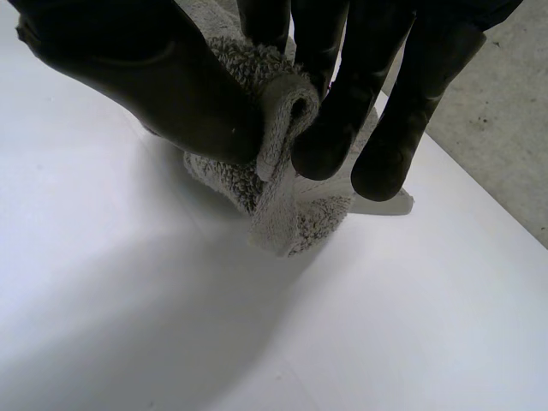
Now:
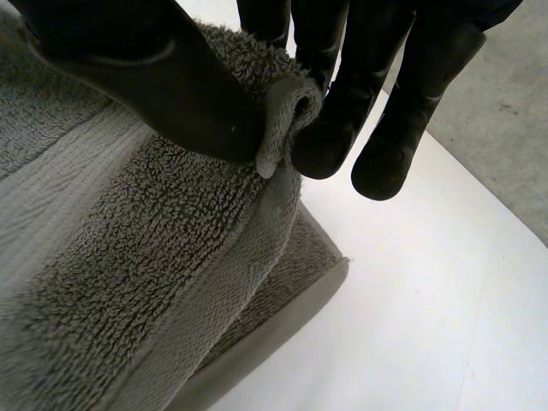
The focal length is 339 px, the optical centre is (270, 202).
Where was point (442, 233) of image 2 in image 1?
out of view
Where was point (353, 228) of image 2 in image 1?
[468, 340]
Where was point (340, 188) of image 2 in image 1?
[446, 288]
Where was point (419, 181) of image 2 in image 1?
[519, 278]
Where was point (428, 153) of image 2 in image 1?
[520, 243]
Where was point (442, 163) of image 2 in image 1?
[535, 255]
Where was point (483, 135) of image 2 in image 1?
out of view
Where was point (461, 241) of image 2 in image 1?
out of view
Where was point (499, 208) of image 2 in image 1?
out of view
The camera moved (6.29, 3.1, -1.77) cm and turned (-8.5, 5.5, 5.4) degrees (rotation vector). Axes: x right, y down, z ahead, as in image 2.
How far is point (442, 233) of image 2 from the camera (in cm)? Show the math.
In image 1: out of view, so can't triangulate
Estimated depth ~ 39.7 cm
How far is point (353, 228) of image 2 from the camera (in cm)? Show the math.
In image 1: (468, 340)
Lens distortion: small
Without the rotation = (468, 340) rotated by (8.5, -5.5, -5.4) degrees = (428, 263)
Shift in x = 428 - 353 = 75 px
Pixels from centre = 428 - 270 = 158 px
Depth = (focal length * move right - pixels from centre * move ahead) / shift = (339 * 6.29 - 158 * (-1.77)) / 75 = (2132.31 - (-279.66)) / 75 = 2411.97 / 75 = 32.2 cm
